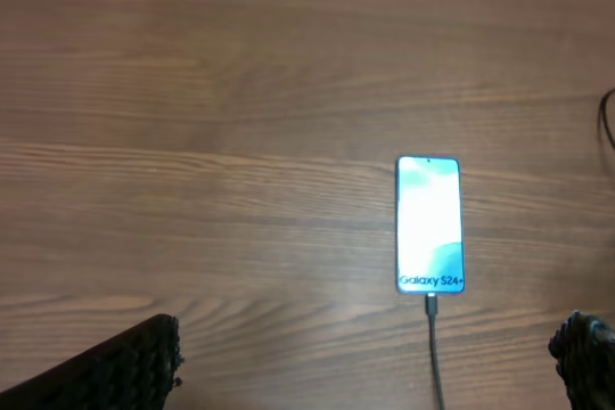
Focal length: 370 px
**The phone less wide than 4 centimeters? True or false?**
False.

**Whats the length of the phone
Reply in plain English.**
15.7 centimeters, roughly.

